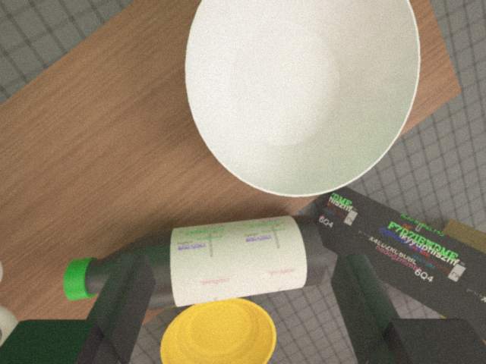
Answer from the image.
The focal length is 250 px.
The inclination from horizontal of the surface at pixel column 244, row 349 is 37 degrees.
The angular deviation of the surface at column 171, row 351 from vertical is 37 degrees.
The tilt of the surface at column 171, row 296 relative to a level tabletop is 10 degrees.
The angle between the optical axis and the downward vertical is 18 degrees.
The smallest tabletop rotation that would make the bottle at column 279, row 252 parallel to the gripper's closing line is 3 degrees.
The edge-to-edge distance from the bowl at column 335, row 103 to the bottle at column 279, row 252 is 3.1 cm.
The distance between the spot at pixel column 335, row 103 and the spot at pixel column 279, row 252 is 13.3 cm.
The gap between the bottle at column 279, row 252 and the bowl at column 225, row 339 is 1.1 cm.
